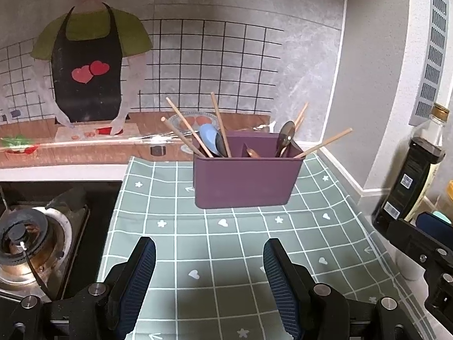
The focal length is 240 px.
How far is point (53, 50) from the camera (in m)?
0.371
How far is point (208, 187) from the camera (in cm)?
39.6
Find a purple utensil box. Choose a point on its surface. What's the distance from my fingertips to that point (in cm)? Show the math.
Where the fingertips would meet: pixel (208, 242), depth ≈ 13.1 cm
Purple utensil box: pixel (241, 180), depth ≈ 39.4 cm
Ahead = object depth - fingertip depth = 39.4 - 13.1 = 26.3 cm
Right of the fingertips ≈ 5.4 cm
Down from the fingertips ≈ -3.3 cm
Total distance = √(ahead² + right² + down²) = √(26.3² + 5.4² + (-3.3)²) = 27.1 cm
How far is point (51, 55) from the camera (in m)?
0.376
